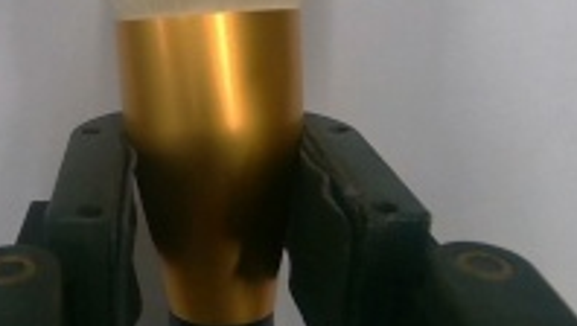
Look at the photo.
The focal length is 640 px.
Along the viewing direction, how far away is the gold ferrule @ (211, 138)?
Roughly 86 millimeters
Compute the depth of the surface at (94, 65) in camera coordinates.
Roughly 123 millimeters
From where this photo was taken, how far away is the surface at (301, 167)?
Roughly 92 millimeters
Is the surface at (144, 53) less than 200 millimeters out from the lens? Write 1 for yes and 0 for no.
1
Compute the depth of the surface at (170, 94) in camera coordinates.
Roughly 85 millimeters
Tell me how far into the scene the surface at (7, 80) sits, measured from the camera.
Roughly 117 millimeters
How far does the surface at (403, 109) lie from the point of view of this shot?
Roughly 144 millimeters
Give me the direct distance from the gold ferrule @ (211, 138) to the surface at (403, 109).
Roughly 68 millimeters
